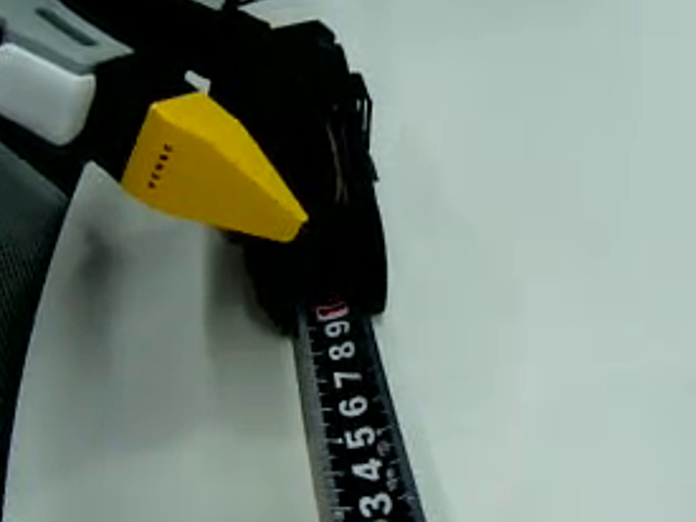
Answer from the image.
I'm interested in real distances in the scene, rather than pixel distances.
From point x=279, y=229 to point x=631, y=95 it is 23 centimeters.
Comparing point x=383, y=21 with point x=631, y=95, the nearer to the camera is point x=631, y=95.
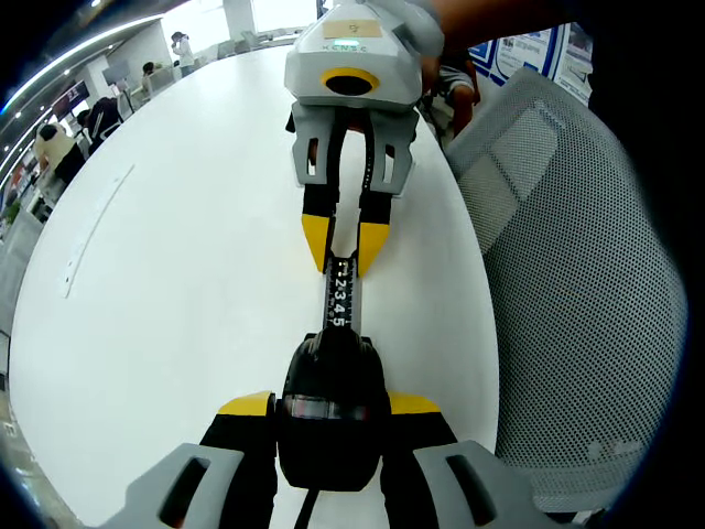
From point x=473, y=256 to point x=430, y=364 it is 12 centimeters.
Comparing point x=349, y=213 with point x=267, y=159, the nearer to the camera is point x=349, y=213.
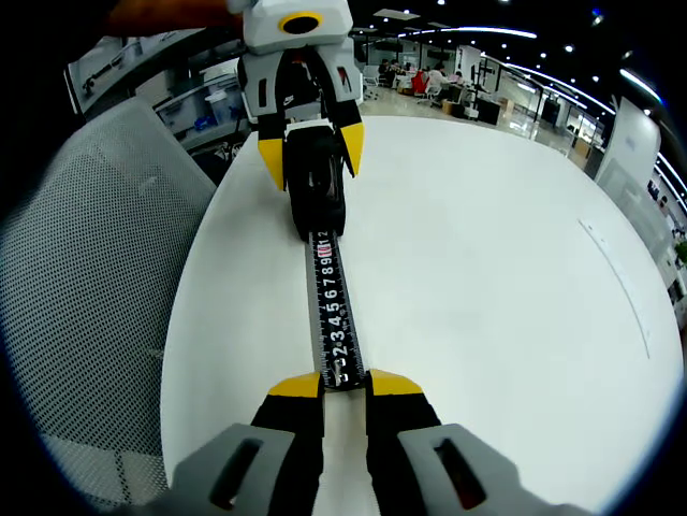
From point x=231, y=171 to point x=171, y=254 it is 18 centimeters.
Comparing point x=470, y=224 with point x=231, y=171, the nearer to the camera is point x=470, y=224.
